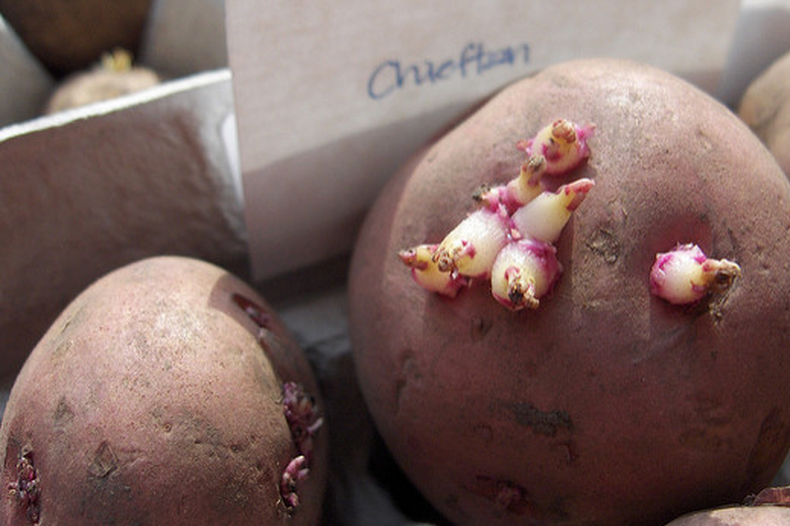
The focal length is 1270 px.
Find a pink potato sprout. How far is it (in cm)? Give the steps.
Location: (512, 225)
Edges: (448, 297), (594, 128)
Size in the image = sqrt((594 - 448)^2 + (297 - 128)^2) = 223 px
Real size: about 2.4 cm
Distance = focal length * real size / size in the image = 1270 * 2.4 / 223 = 13.7 cm
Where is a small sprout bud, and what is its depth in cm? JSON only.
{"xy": [690, 274], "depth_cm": 13.3}
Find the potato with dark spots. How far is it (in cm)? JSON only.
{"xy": [600, 329], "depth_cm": 13.5}
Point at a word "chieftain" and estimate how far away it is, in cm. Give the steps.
Location: (443, 69)
Edges: (369, 84), (530, 50)
Size in the image = sqrt((530 - 369)^2 + (84 - 50)^2) = 165 px
Real size: about 2.2 cm
Distance = focal length * real size / size in the image = 1270 * 2.2 / 165 = 16.9 cm
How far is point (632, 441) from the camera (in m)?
0.136
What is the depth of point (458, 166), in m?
0.149
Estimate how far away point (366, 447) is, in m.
0.174
